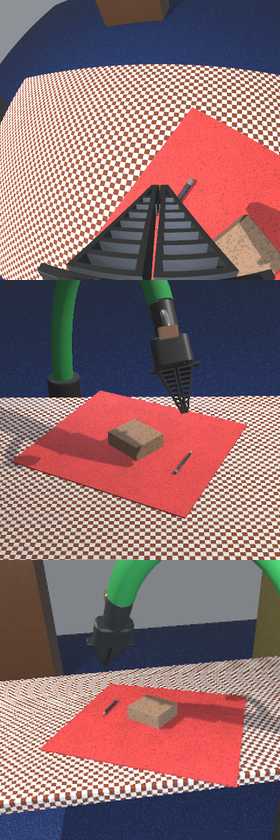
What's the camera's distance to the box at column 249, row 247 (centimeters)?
16.6
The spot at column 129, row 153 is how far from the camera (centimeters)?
31.0
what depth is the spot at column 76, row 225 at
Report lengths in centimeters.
28.1
